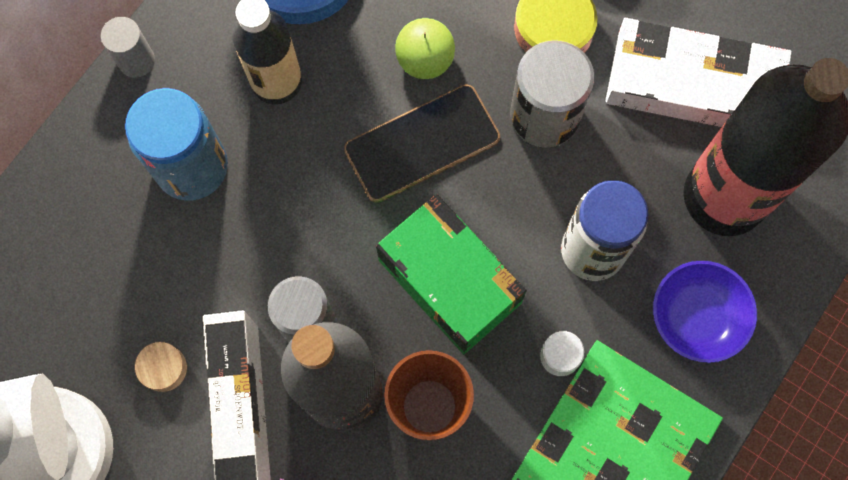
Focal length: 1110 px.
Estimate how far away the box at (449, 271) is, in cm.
107.0
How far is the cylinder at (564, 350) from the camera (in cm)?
108.5
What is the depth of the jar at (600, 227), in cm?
99.9
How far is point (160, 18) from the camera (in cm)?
120.2
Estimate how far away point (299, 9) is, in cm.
116.7
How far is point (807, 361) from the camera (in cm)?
191.4
